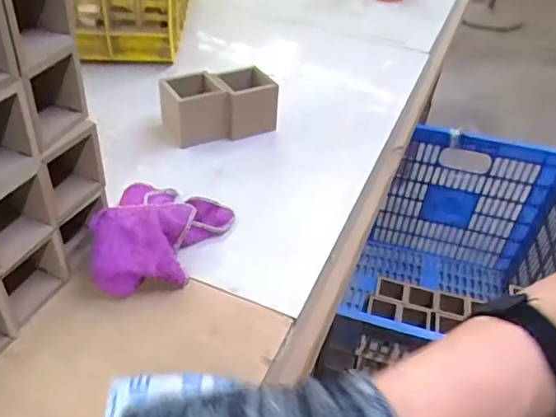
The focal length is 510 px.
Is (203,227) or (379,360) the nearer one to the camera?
(203,227)

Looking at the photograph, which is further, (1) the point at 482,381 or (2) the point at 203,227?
(2) the point at 203,227

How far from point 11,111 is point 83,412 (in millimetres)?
204

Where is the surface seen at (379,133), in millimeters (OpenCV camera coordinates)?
(250, -187, 1269)

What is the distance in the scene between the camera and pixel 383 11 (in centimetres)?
102.6

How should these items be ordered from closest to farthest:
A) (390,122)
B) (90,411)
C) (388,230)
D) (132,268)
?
(90,411) < (132,268) < (390,122) < (388,230)

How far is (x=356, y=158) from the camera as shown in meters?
1.364

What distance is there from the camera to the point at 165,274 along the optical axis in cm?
41.0

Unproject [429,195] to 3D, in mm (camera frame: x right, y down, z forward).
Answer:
(402, -34, 1368)

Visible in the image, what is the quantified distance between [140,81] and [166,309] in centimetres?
45.8

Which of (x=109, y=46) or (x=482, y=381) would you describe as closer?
(x=482, y=381)

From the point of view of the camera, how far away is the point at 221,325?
40.0 centimetres

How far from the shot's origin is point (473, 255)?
144.1 cm

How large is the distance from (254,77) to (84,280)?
13.30 inches

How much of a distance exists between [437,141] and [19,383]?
44.06 inches

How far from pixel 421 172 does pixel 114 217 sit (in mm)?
1053

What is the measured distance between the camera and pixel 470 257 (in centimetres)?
144.3

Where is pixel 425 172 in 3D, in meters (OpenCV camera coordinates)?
(0.378, -0.092, 1.322)

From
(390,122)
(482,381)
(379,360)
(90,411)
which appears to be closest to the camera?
(482,381)

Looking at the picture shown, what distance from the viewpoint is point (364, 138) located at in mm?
1291

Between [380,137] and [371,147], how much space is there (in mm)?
49

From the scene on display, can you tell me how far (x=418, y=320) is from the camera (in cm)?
102.8

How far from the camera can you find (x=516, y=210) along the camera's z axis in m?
1.340
